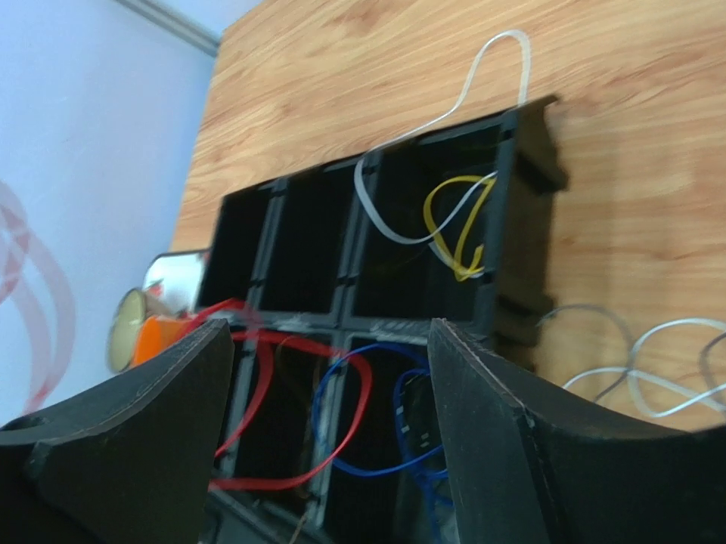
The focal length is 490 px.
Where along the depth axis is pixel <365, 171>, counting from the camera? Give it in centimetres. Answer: Looks like 38.2 cm.
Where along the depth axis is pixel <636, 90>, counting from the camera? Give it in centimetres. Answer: Looks like 33.1 cm.
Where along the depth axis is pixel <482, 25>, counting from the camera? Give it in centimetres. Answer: Looks like 44.3 cm.
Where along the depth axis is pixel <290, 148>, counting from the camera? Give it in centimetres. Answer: Looks like 62.8 cm.
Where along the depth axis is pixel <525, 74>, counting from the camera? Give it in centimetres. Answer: Looks like 39.6 cm.
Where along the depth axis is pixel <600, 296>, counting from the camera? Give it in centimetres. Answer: Looks like 31.7 cm.
